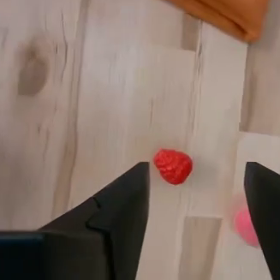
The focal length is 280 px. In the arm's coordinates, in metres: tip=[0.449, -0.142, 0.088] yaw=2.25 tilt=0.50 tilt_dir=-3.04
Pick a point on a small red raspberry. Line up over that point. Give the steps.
Small red raspberry: at (173, 166)
Going straight down, the gripper lands at: (156, 163)
Offset right in the image ≈ 0.010 m
Offset up in the image ≈ -0.002 m
Image right, in the arm's axes = (cos(yaw), sin(yaw)) = (cos(2.25), sin(2.25)) = (-0.628, 0.778)
Image up, in the arm's axes = (-sin(yaw), cos(yaw)) = (-0.778, -0.628)
Move = offset right × image right + offset up × image up = 0.010 × (-0.628, 0.778) + (-0.002) × (-0.778, -0.628) = (-0.005, 0.009) m
Target = tip + move = (0.449, -0.142) + (-0.005, 0.009) = (0.444, -0.133) m
Length of the move = √((-0.005)² + 0.009²) = 0.010 m
Lined up already (within 0.02 m)? 0.010 < 0.02, so yes
